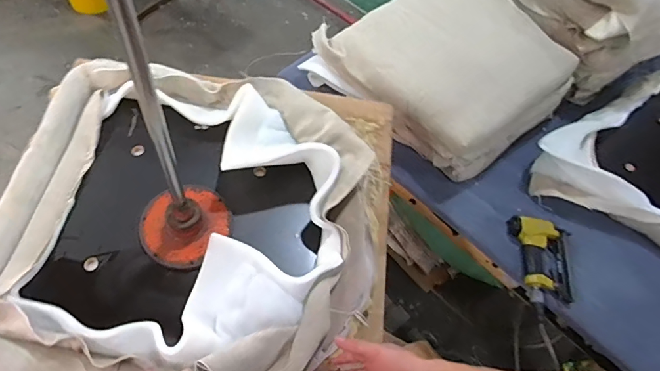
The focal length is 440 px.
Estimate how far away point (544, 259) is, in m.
1.002
